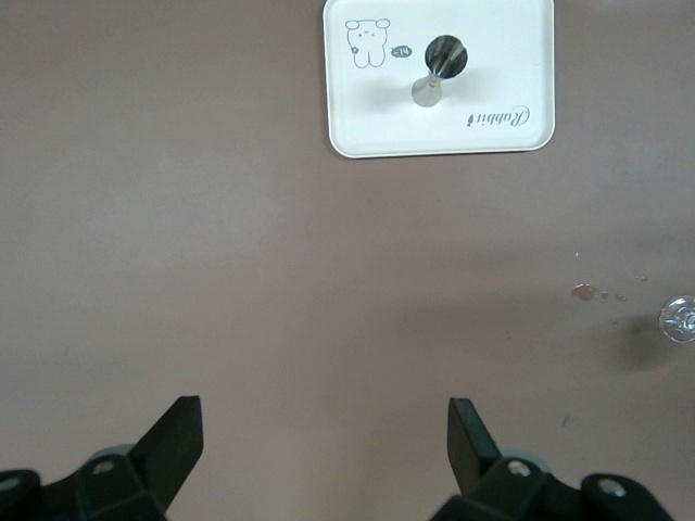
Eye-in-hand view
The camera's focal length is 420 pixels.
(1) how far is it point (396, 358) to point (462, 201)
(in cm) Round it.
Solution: 24 cm
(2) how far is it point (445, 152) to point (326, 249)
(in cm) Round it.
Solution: 21 cm
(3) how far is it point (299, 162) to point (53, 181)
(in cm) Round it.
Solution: 34 cm
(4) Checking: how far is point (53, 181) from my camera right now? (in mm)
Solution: 575 mm
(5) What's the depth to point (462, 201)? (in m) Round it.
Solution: 0.59 m
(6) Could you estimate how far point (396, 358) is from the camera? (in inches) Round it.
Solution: 24 in
